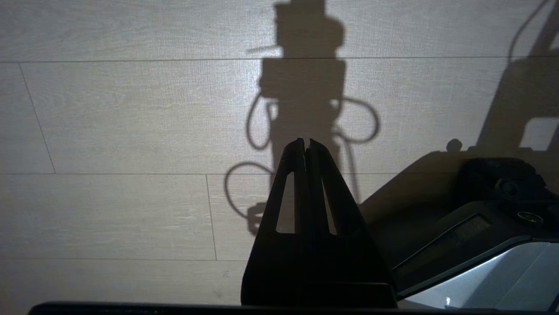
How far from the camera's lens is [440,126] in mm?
481

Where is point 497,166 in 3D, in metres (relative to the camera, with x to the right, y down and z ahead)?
(0.324, 0.008, 0.423)

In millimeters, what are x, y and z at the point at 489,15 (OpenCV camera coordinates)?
(308, -216, 419)

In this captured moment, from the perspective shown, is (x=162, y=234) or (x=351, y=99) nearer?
(x=351, y=99)

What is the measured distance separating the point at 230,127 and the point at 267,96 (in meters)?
0.082

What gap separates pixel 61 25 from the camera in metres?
0.437

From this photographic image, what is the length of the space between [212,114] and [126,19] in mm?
190

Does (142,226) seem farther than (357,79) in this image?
Yes

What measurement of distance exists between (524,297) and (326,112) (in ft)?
1.110

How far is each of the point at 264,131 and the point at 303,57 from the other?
13.6 centimetres

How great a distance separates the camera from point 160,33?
43.7 cm

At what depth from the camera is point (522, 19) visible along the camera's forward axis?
42.0 centimetres

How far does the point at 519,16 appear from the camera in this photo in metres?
0.418

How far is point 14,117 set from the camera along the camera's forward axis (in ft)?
1.620

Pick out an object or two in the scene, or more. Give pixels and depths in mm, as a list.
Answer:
- floor (131,131): 495 mm

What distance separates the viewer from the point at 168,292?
0.629 metres

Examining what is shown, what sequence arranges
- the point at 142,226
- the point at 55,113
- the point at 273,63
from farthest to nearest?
1. the point at 142,226
2. the point at 55,113
3. the point at 273,63

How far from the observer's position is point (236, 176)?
521mm
